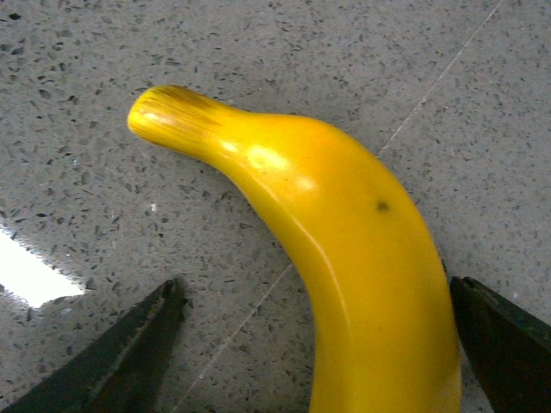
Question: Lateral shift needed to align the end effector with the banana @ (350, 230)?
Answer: Approximately 1.0 cm to the right.

